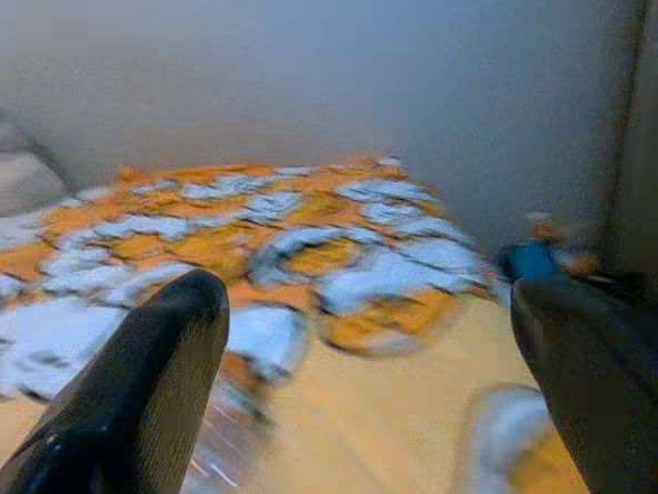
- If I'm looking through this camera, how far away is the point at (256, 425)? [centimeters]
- 31.3 cm
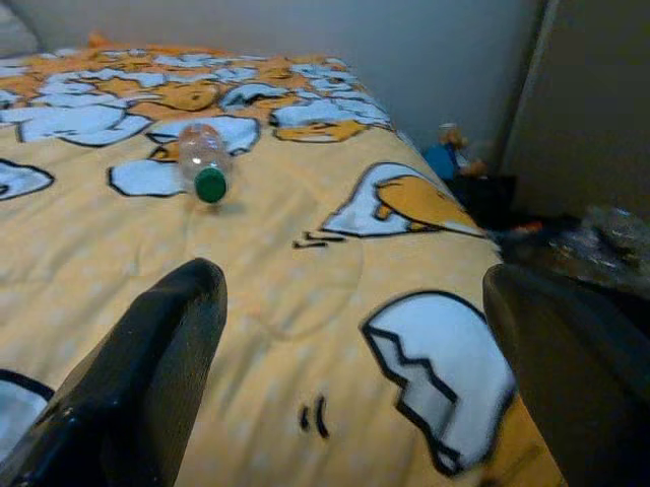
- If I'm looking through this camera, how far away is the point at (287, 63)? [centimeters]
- 101.8 cm
